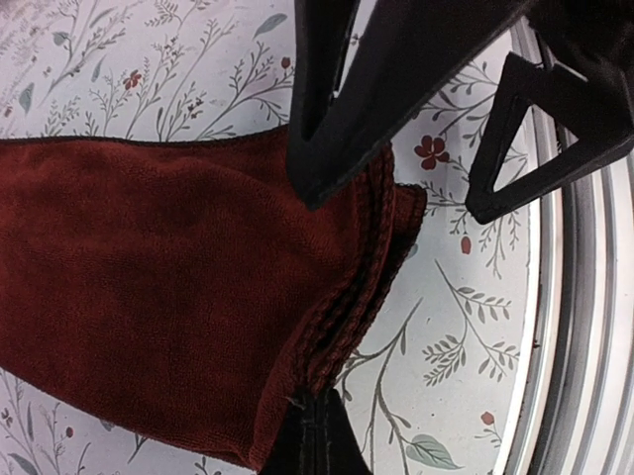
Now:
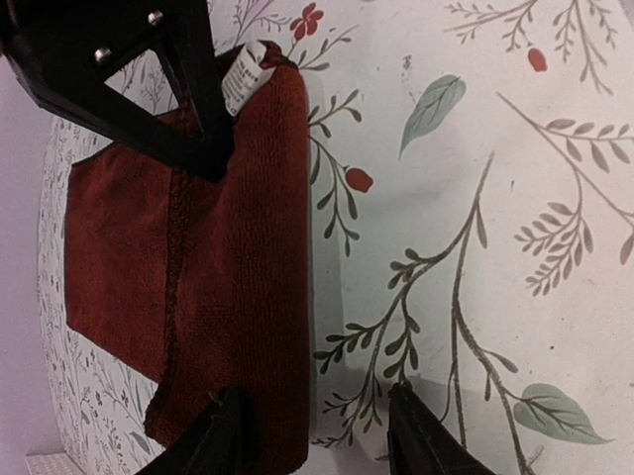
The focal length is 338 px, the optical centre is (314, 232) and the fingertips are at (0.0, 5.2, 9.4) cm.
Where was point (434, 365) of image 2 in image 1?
[358, 421]
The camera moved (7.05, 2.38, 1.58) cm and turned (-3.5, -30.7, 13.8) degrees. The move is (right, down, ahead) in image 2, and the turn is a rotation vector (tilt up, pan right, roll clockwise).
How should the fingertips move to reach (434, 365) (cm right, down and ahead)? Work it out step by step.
In image 1: (358, 421)
Lens distortion: large, but it mostly cancels out here
With the camera's turn undone = (358, 421) rotated by (3.5, 30.7, -13.8) degrees = (632, 401)
Shift in x = 632 − 434 = 198 px
Pixels from centre = 632 − 314 = 318 px
Depth = (focal length × move right − pixels from centre × move ahead) / shift = (338 × 7.05 − 318 × 1.58) / 198 = (2382.9 − 502.44) / 198 = 1880.46 / 198 = 9.5 cm
Right of the camera ≈ 3.7 cm
Down from the camera ≈ 4.1 cm
From the fingertips = (right, down, depth) − fingertips = (3.7, 4.1, 9.5) − (0.0, 5.2, 9.4) = (3.7, -1.1, 0.1) cm
Would closing now pinch that exact spot? maybe
